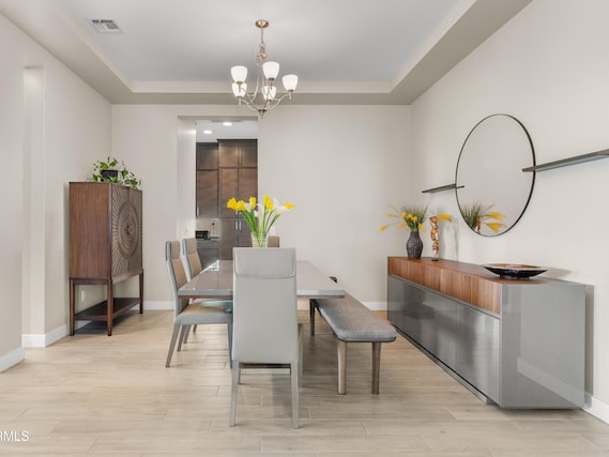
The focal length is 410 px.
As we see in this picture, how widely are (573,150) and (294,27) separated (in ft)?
7.56

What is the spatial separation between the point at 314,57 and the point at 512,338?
309 centimetres

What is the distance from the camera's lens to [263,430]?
7.12ft

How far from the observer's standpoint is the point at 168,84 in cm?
470

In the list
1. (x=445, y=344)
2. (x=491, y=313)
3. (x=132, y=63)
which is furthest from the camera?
(x=132, y=63)

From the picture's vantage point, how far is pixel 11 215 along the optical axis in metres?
3.14

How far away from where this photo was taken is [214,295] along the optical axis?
7.74 ft

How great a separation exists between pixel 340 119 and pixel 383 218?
139 cm

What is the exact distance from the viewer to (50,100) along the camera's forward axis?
3692 mm

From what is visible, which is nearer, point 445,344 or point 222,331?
point 445,344

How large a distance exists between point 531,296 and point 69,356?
346cm

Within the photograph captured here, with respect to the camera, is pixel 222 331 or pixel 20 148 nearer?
pixel 20 148

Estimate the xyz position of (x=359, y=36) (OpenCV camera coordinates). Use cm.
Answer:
(49, -172, 368)

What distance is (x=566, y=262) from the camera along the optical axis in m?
2.52

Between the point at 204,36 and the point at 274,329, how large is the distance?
275 cm

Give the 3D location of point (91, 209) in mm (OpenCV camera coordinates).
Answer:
(-2120, -192, 4018)

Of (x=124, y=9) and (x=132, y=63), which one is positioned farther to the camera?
(x=132, y=63)

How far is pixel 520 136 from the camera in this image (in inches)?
116

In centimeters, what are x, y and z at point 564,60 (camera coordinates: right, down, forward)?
(158, -102, 254)

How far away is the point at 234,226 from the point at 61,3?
4.86m

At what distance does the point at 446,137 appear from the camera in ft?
13.9

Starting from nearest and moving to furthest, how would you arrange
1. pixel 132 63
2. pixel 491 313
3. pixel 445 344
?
pixel 491 313 → pixel 445 344 → pixel 132 63

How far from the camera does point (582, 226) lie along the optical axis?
239 cm
